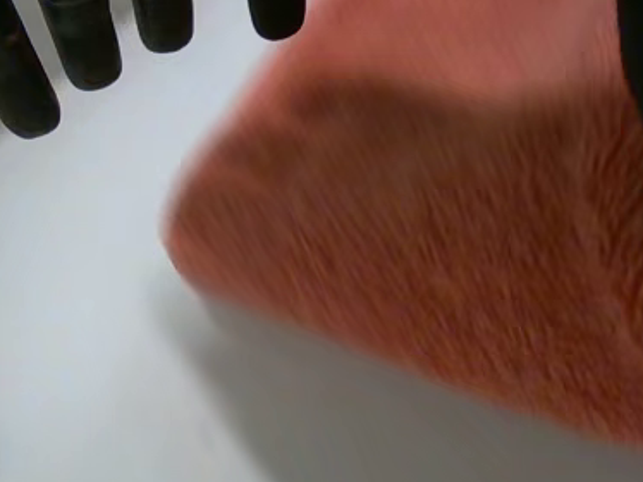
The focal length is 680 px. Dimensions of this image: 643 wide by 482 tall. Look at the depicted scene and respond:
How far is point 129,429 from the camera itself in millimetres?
217

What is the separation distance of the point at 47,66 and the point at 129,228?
1.248 feet

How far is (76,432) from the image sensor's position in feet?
0.755

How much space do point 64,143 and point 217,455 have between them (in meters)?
0.337

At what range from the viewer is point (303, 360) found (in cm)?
20.3

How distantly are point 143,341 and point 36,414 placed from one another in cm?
5.2

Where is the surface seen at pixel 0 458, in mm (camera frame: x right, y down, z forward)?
(-120, 82, 243)

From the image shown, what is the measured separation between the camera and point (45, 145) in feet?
1.605

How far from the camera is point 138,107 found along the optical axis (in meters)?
0.429

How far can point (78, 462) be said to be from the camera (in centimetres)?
21.9

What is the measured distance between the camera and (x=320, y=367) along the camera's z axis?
7.82 inches

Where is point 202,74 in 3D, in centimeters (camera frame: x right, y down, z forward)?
(-7.2, -9.9, 40.6)

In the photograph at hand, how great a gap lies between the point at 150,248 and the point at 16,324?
80 millimetres

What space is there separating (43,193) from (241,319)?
9.65 inches

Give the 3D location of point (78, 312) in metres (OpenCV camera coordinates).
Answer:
(-0.106, 0.031, 0.287)

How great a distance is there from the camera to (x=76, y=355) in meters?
0.264

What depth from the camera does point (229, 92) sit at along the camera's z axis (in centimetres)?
36.3
